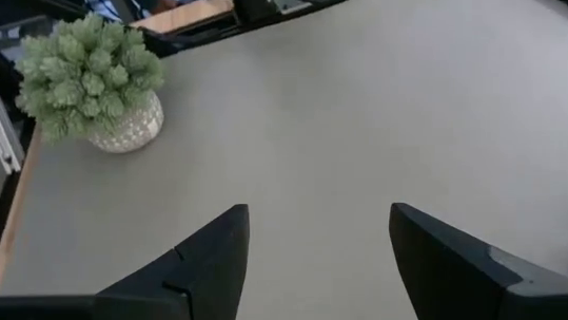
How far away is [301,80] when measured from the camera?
43.2 centimetres

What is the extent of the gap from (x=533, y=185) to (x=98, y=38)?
43.4 centimetres

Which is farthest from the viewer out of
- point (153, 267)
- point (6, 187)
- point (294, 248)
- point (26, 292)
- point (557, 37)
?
point (6, 187)

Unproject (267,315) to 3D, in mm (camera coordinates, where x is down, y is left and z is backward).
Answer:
(124, 13, -273)

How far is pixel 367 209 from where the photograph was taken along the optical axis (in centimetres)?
30.9

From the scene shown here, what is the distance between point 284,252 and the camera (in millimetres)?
302

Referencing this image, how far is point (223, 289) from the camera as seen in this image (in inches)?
3.04

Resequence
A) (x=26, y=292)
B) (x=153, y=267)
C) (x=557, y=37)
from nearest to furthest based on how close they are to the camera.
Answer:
(x=153, y=267)
(x=26, y=292)
(x=557, y=37)

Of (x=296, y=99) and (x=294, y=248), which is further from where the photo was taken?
(x=296, y=99)

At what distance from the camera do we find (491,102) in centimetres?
34.9

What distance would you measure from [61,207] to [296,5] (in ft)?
1.342

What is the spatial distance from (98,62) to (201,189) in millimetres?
157

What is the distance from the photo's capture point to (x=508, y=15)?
16.69 inches

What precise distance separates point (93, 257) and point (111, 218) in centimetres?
4.3

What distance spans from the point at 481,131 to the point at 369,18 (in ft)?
0.784

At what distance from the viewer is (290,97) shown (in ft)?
1.370

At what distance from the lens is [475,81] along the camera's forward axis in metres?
0.371

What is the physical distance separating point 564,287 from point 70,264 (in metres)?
0.394

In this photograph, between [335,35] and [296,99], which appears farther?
[335,35]

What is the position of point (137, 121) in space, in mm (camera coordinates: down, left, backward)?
(-42, 162, -386)

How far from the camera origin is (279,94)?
425 millimetres

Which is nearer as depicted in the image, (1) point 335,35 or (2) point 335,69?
(2) point 335,69

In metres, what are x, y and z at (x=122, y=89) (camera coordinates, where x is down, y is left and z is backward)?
(-0.071, 0.163, -0.354)
